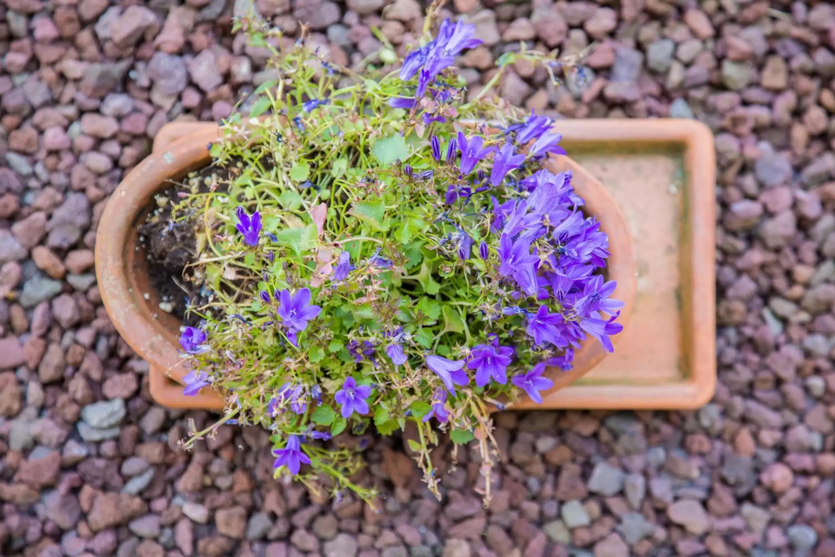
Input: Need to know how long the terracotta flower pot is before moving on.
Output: Measured end to end, the terracotta flower pot is approximately 275 millimeters.
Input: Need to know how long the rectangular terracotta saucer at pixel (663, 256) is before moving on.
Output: Measured end to end, the rectangular terracotta saucer at pixel (663, 256) is approximately 333 millimeters.
